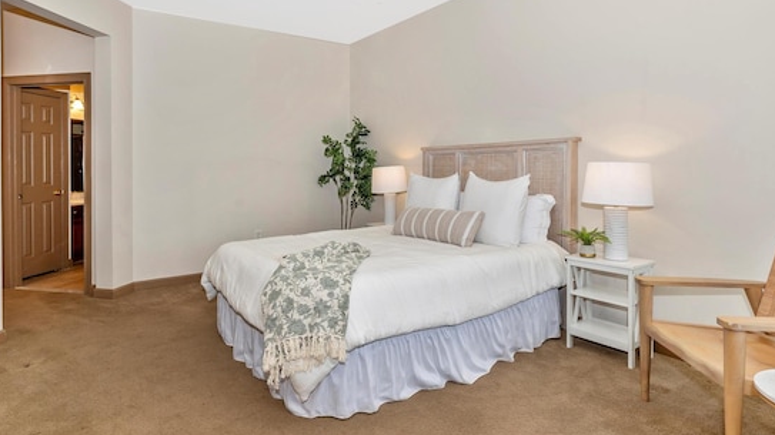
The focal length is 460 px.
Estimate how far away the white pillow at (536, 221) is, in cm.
358.2
